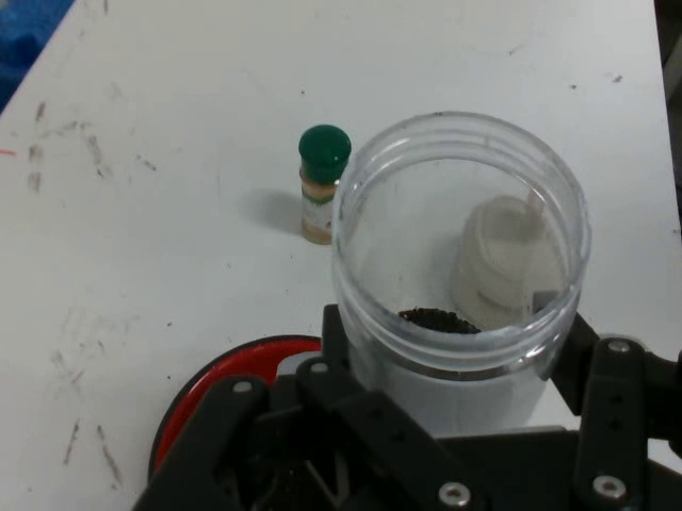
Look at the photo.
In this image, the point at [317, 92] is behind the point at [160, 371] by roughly 150 mm.
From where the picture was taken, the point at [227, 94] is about 593 mm away.
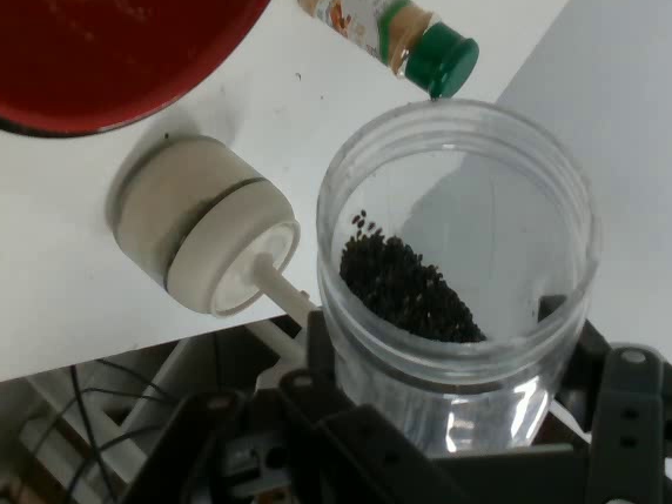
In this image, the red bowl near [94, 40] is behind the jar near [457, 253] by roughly 60 mm.
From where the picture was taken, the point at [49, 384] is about 984 mm away.
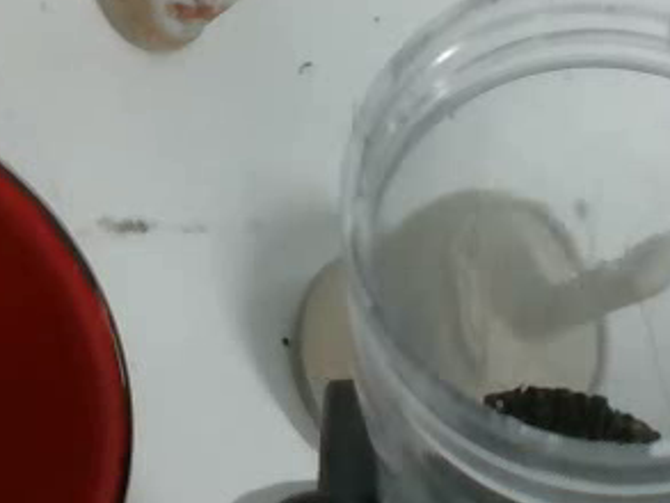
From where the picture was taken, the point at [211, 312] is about 443 mm away.
